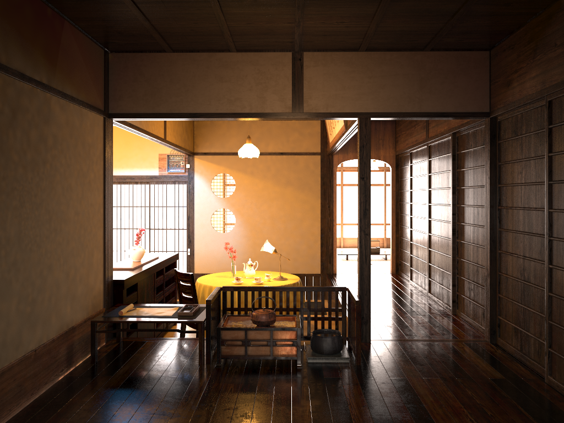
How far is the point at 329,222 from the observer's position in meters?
8.24

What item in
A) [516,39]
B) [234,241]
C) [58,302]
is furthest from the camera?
[234,241]

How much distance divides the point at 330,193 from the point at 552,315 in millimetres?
5070

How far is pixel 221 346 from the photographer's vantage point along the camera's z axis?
3.72 meters

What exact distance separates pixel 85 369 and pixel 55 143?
169 cm

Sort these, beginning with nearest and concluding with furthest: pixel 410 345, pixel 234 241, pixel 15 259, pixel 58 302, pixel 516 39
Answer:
pixel 15 259
pixel 58 302
pixel 516 39
pixel 410 345
pixel 234 241

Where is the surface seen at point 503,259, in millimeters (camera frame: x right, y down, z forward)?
(1916, 534, 4219)

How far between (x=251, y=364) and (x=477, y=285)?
2.39 meters

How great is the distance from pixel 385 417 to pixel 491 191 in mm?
2349

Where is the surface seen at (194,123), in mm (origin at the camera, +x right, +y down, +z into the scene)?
(-1482, -1261, 8291)

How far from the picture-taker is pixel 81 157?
12.7 feet

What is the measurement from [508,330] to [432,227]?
2184 millimetres

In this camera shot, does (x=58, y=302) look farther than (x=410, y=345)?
No

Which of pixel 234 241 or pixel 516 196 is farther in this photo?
pixel 234 241

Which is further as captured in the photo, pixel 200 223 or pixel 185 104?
pixel 200 223

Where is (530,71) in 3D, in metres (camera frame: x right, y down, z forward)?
(1.84, -0.93, 3.61)

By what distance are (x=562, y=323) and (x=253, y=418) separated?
211 centimetres

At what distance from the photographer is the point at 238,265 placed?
8.28m

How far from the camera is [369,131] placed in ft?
14.3

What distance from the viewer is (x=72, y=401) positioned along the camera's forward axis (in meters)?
3.09

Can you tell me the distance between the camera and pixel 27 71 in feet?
10.0

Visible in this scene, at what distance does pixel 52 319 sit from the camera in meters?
3.38

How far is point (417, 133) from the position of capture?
22.4 ft
